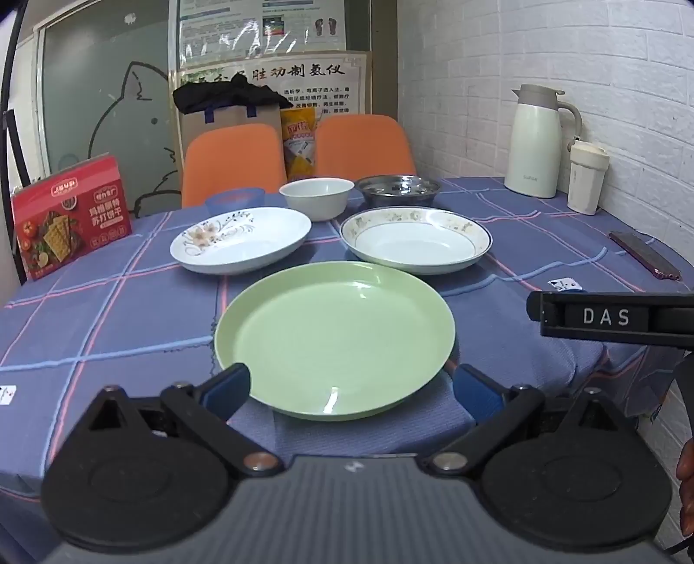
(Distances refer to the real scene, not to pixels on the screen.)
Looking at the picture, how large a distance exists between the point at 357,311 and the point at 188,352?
14.9cm

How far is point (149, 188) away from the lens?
1.339 m

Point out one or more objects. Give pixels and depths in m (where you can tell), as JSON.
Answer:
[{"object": "small blue bowl", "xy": [234, 200]}, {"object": "steel basin", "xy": [399, 189]}, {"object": "red biscuit box", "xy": [72, 217]}, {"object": "blue checked tablecloth", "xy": [109, 313], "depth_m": 0.279}, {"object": "white bowl", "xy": [317, 198], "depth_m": 0.440}, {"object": "floral sprig", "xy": [205, 234], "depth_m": 0.415}]

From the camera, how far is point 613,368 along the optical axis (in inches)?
8.60

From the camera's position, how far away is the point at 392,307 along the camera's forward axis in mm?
284

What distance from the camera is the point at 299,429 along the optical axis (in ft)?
0.589

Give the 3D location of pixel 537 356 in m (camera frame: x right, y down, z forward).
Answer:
(0.142, 0.054, 0.224)

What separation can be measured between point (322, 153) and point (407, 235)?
76.6cm

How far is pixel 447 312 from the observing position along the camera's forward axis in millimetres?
245

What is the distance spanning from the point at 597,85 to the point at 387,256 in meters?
0.651

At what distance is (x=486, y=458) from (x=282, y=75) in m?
1.609

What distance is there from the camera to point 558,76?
0.551 m

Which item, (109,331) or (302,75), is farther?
(302,75)

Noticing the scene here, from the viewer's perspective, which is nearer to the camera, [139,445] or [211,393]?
[139,445]

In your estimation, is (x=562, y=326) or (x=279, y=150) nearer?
(x=562, y=326)

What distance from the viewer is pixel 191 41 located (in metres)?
1.007

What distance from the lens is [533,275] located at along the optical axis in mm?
332

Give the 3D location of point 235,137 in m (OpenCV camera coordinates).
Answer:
(-0.407, -0.503, 0.938)
